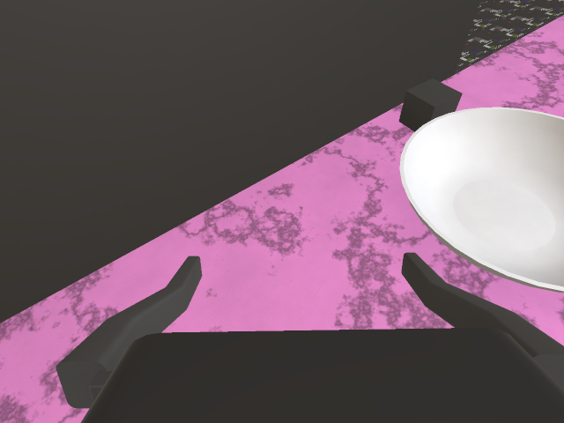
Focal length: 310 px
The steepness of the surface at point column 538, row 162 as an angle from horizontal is 38 degrees.
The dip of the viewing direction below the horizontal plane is 51 degrees.
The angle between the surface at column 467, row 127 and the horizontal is 56 degrees.
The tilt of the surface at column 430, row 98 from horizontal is 1 degree.
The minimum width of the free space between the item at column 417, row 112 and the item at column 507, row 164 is 2.2 cm.
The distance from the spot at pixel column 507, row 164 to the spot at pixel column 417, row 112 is 9.9 cm.
